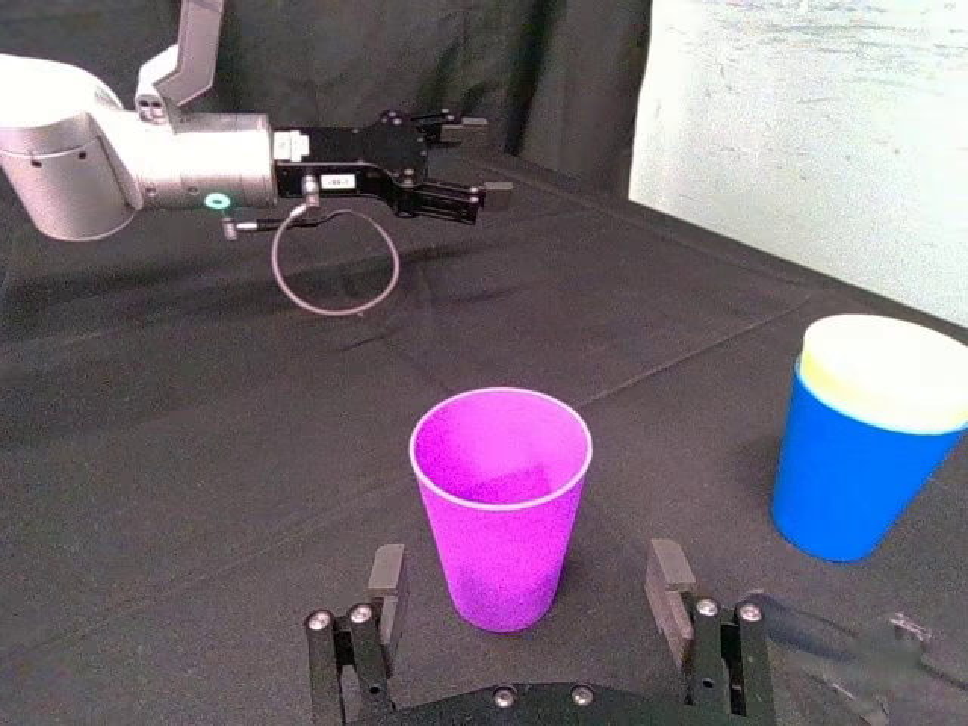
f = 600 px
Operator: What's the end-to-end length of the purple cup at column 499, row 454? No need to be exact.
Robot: Probably 9 centimeters.
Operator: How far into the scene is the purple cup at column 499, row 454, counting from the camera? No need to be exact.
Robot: I'd say 24 centimeters.
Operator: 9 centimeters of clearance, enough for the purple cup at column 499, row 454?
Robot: Yes.
